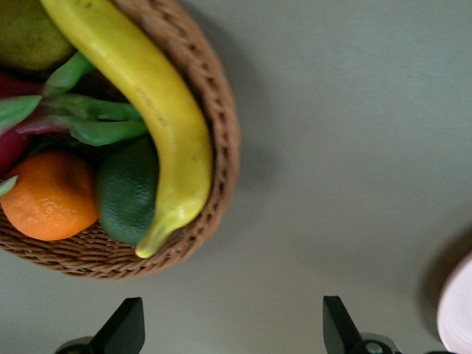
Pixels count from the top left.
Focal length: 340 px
Is a right pan the correct fix for the banana being off-centre?
A. yes B. no
=> B. no
Which direction in the camera image, left or right, would you advise sending the gripper so it ends up farther from the banana?
A. right B. left
=> A. right
Poking the wicker basket at pixel (89, 255) so it moves toward the image's vertical centre line: right or left side?
A. left B. right
=> A. left
If a grasp were aimed at the exact centre of this view, on which side of the wicker basket at pixel (89, 255) would the gripper close, left or right?
A. right B. left
=> A. right
Suppose the right side of the image were blacked out. Would the green fruit at pixel (129, 173) be hidden?
A. no B. yes
=> A. no
